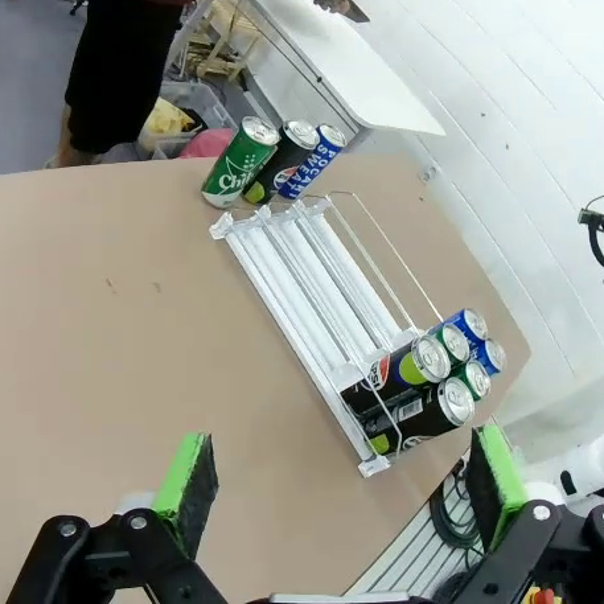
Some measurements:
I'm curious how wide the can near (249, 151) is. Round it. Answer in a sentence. It measures about 5 centimeters.
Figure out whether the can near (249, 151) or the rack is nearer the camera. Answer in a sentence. The can is closer to the camera.
